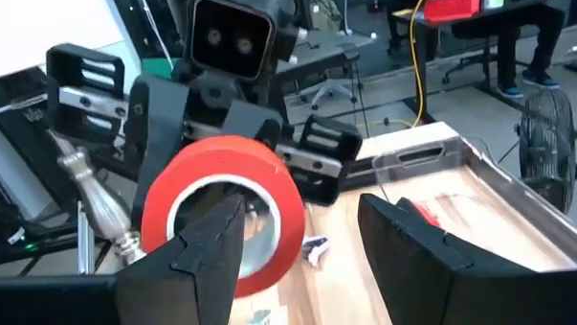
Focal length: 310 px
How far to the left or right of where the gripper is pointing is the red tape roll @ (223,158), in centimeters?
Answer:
From here, 2.9 cm left.
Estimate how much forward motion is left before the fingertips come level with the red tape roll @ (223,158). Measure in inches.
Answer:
Estimated 0.2 in.
